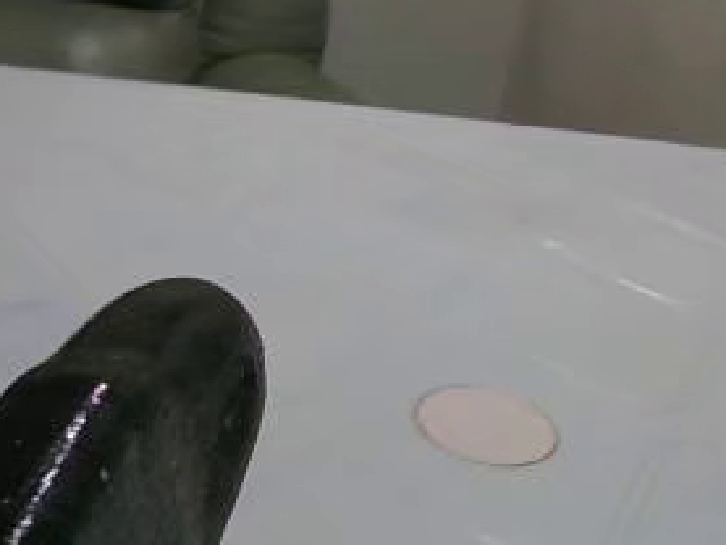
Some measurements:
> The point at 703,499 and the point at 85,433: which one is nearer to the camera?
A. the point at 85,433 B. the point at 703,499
A
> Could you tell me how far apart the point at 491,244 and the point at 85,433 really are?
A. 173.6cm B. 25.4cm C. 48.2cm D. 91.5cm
C
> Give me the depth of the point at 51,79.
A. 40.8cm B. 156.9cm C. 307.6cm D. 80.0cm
D
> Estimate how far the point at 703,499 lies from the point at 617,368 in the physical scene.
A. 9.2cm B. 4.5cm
A
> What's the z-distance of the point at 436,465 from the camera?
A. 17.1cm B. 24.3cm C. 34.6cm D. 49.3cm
C
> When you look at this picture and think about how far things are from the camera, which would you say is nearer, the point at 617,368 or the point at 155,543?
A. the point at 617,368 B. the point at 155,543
B
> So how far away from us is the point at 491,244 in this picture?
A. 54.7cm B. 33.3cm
A
